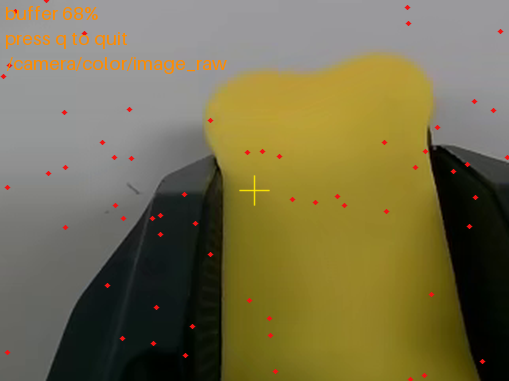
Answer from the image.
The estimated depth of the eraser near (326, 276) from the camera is 8.3 cm.
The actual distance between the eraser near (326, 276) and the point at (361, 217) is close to 1.0 cm.
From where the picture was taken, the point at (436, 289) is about 8.2 cm away.
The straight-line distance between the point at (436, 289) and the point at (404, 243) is 0.7 cm.
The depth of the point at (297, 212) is 8.8 cm.
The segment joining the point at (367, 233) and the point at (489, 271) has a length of 1.7 cm.
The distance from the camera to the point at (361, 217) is 8.7 cm.
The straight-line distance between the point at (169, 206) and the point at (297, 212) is 2.0 cm.
